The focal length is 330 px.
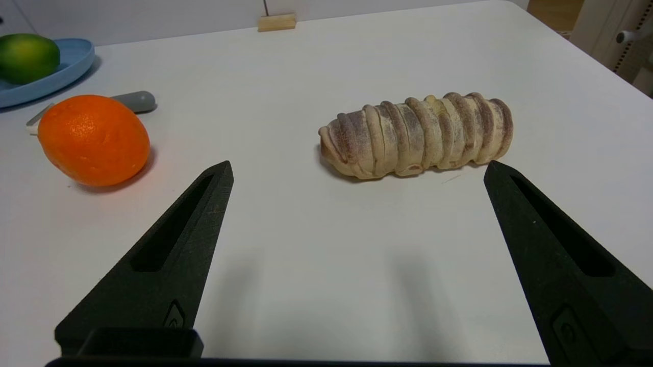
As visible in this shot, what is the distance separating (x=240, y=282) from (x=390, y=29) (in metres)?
0.447

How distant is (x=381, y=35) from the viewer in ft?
1.611

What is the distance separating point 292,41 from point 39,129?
358 millimetres

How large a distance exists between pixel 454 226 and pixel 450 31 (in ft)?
1.205

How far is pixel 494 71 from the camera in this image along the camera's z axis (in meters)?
0.378

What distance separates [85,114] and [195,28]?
1.333ft

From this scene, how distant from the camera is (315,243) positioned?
226mm

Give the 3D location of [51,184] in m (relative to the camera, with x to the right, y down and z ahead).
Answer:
(-0.259, -0.001, 0.306)

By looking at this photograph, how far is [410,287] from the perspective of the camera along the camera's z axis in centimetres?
19.5

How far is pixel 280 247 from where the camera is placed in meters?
0.227

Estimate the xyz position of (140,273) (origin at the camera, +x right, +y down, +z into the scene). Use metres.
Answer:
(-0.043, 0.020, 0.074)

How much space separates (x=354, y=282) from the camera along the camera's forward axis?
7.95 inches

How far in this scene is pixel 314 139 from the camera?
0.315 metres

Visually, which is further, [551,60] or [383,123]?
[551,60]

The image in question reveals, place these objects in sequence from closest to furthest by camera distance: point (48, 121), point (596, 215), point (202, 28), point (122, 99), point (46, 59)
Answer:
point (596, 215) → point (48, 121) → point (122, 99) → point (46, 59) → point (202, 28)

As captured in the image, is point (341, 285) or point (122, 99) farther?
point (122, 99)

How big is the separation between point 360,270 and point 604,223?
0.162 m

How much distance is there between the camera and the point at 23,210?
0.283m

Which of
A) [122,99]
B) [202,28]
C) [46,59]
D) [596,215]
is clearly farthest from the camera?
[202,28]

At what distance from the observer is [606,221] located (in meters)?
0.215

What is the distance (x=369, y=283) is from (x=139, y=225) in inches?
7.20

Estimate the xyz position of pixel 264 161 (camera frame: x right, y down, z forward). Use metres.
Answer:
(-0.059, -0.021, 0.299)

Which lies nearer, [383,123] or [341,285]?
[341,285]
